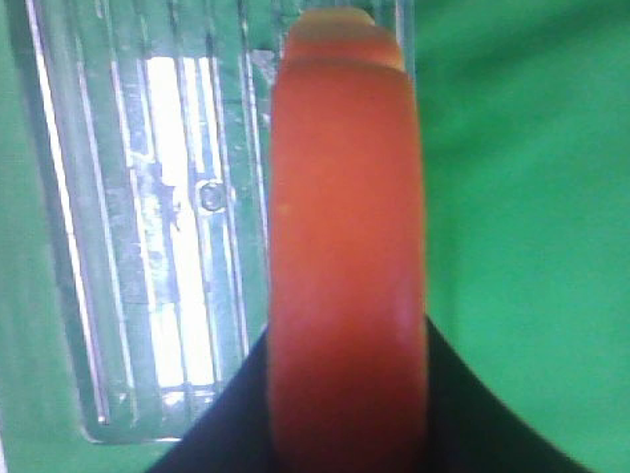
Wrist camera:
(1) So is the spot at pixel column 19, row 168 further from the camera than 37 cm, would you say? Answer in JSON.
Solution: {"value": false}
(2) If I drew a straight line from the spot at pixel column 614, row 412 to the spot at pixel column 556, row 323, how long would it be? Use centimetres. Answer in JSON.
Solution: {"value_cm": 4}
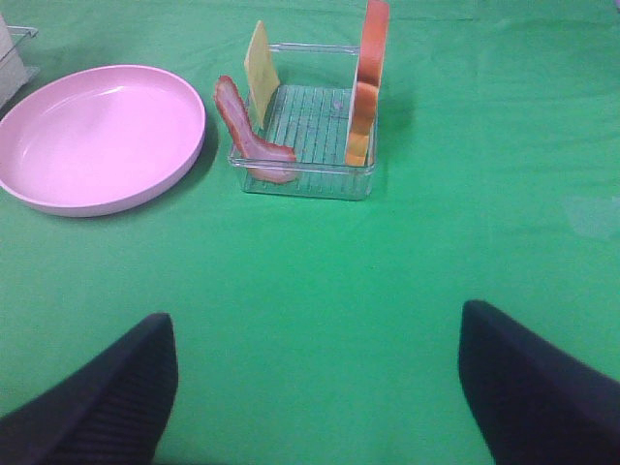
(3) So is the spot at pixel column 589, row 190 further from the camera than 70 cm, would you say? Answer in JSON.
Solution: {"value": false}
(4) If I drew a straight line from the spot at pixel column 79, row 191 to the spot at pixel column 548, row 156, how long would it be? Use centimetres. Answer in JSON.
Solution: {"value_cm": 45}
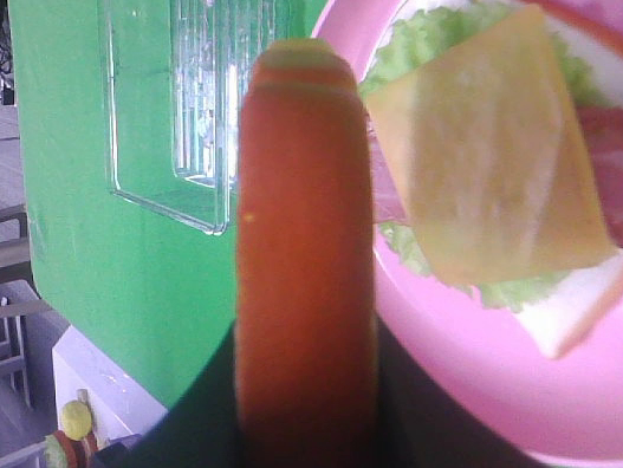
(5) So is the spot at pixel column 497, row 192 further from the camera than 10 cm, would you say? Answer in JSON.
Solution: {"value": true}
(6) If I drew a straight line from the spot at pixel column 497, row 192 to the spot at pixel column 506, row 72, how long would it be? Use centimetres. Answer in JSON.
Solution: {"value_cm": 4}
